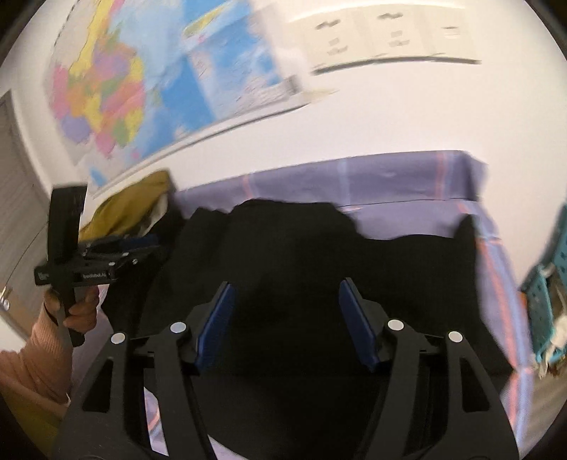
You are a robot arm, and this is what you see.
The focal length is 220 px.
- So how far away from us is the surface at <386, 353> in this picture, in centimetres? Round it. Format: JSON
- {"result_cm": 6}
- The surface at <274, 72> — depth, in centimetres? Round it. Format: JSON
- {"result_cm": 25}
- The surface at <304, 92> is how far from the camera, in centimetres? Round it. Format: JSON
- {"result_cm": 27}
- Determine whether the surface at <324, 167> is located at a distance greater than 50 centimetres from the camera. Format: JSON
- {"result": false}
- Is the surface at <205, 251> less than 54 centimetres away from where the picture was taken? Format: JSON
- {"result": true}
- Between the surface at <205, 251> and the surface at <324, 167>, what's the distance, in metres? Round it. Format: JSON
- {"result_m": 0.21}
